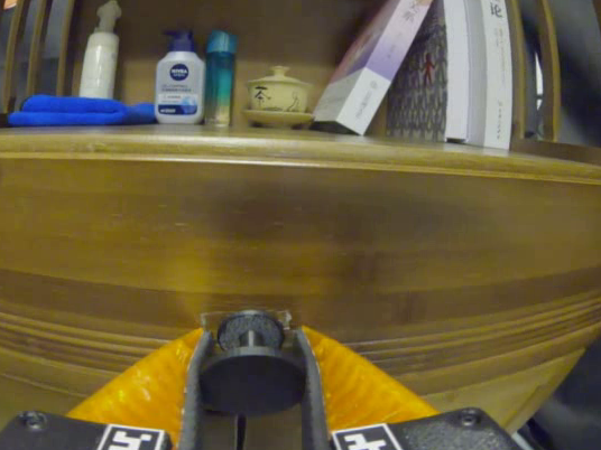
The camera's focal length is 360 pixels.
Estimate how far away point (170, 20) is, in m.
0.432
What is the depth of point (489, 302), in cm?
14.8
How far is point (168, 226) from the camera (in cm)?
13.3
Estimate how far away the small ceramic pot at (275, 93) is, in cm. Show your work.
Actual size ~ 6.8 cm
Edge pixels: (248, 88), (308, 88)
Size in pixels = 308 - 248 = 60 px
Distance from the camera = focal length * actual size / size in pixels = 360 * 6.8 / 60 = 40.8 cm
